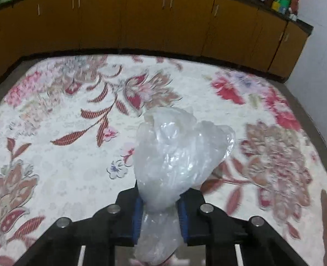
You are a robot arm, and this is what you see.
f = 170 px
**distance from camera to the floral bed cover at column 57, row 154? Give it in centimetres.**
14.6 cm

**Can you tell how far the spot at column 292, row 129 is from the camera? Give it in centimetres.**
22.9 cm

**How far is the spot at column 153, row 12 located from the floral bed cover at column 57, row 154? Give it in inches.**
54.5 in

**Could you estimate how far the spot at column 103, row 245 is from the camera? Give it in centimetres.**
5.3 cm

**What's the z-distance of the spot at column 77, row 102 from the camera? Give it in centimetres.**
19.8 cm

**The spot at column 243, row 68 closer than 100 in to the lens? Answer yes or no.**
Yes

